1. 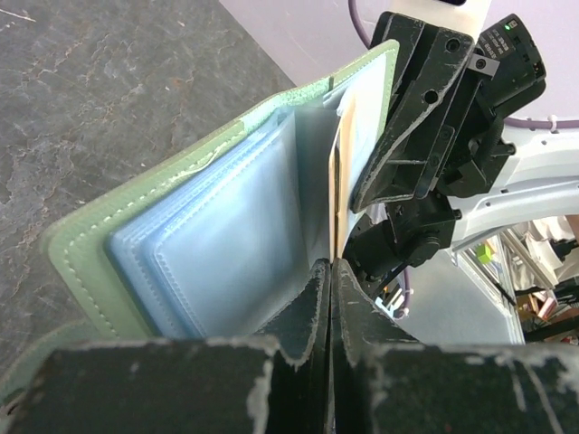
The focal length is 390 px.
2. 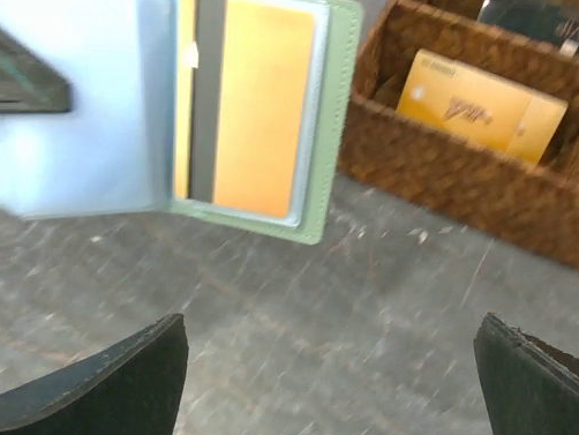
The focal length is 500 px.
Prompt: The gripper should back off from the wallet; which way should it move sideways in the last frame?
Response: right

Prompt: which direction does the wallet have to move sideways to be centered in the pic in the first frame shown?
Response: right

